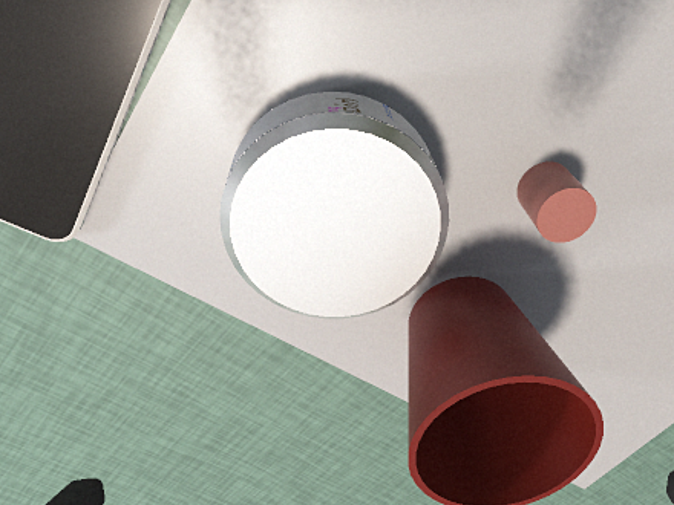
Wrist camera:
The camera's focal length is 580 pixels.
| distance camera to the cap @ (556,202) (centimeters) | 21.8 |
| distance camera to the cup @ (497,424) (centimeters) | 25.5 |
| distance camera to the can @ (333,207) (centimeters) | 20.8 |
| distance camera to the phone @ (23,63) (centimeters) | 20.9 |
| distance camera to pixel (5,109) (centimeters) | 21.6 |
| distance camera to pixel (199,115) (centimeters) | 22.7 |
